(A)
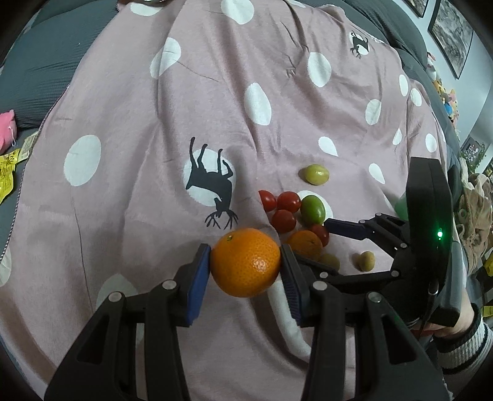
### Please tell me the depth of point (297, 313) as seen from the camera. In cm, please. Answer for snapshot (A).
Approx. 7.1cm

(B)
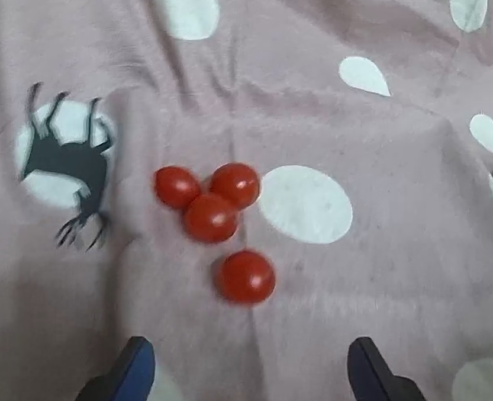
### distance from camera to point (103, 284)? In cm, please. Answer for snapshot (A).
Approx. 12.5cm

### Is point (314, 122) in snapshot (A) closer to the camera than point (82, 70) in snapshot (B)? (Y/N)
N

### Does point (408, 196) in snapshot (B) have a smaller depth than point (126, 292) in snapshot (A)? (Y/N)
N

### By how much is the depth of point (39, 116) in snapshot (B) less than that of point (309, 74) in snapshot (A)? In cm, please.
8.4cm

